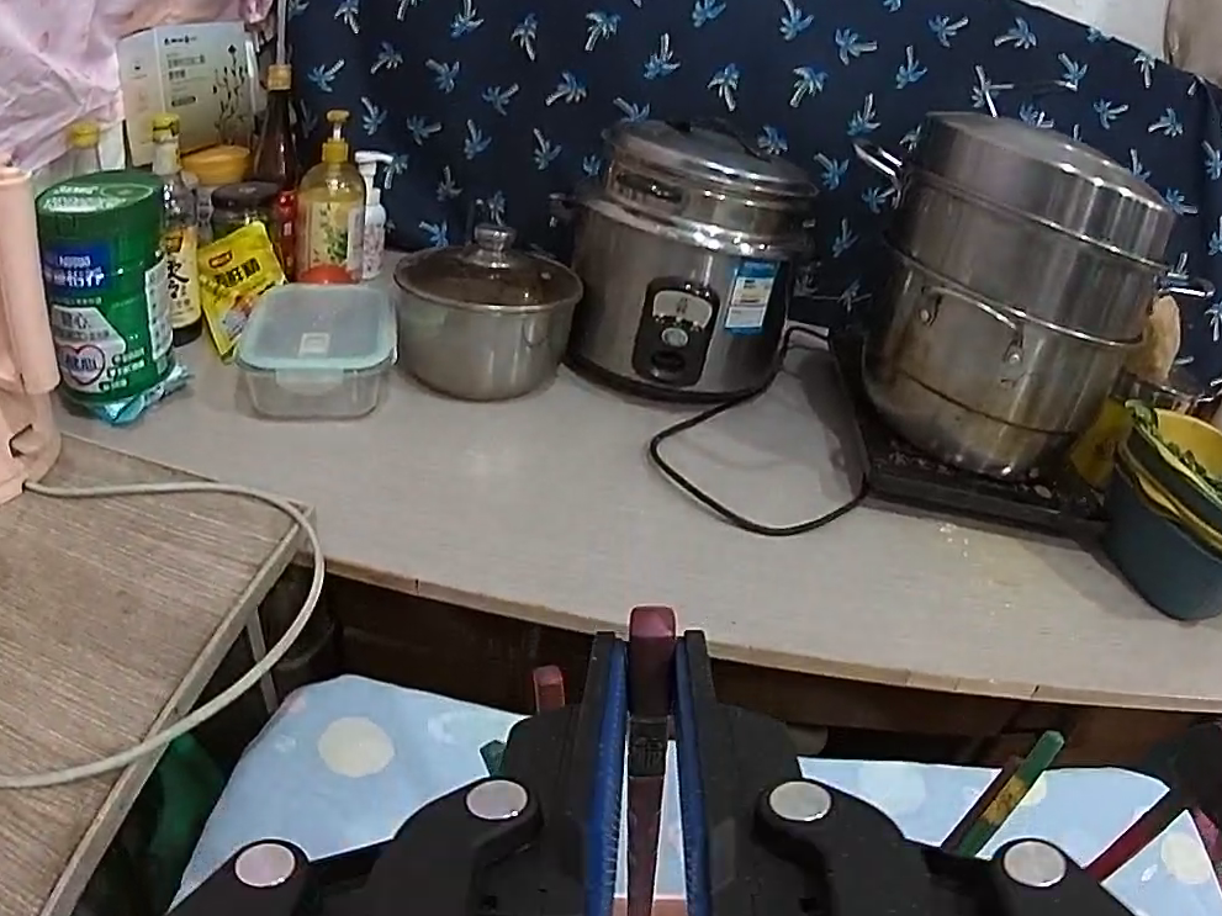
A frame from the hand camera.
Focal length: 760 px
<question>position of the rice cooker wrt camera, x right, y down, z forward, units centimetres?</question>
<answer>[4.0, -14.9, 70.9]</answer>
